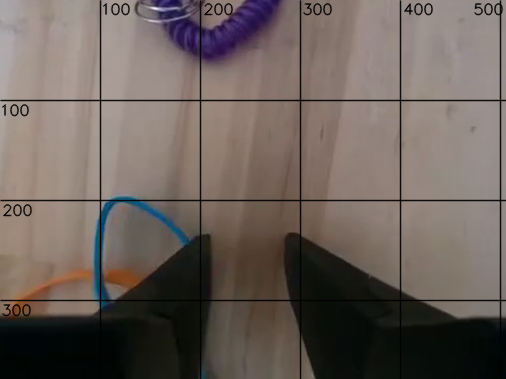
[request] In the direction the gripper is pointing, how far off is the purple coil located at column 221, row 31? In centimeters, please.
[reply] about 1.3 cm
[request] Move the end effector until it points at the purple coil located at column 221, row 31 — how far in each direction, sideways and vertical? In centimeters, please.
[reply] left: 0.9 cm and up: 6.6 cm
